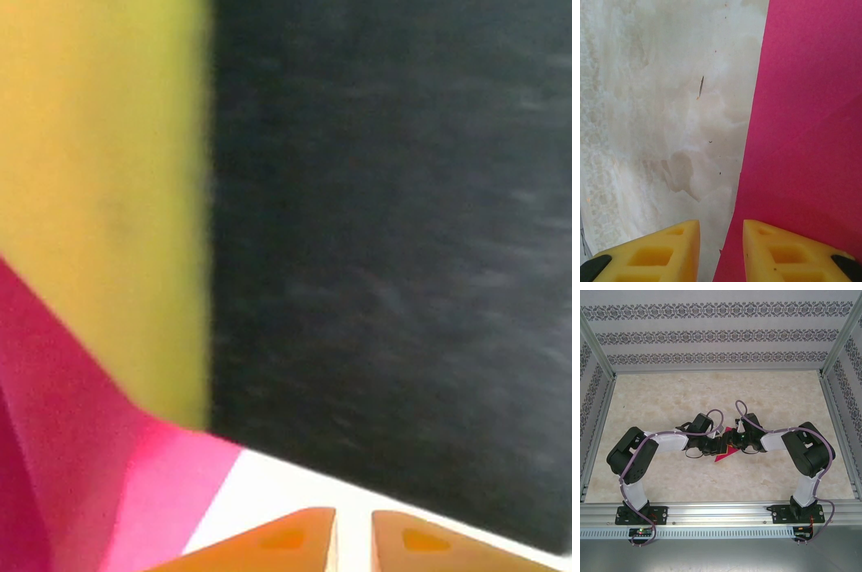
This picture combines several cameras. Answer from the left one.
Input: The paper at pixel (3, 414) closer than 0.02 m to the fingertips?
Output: Nope.
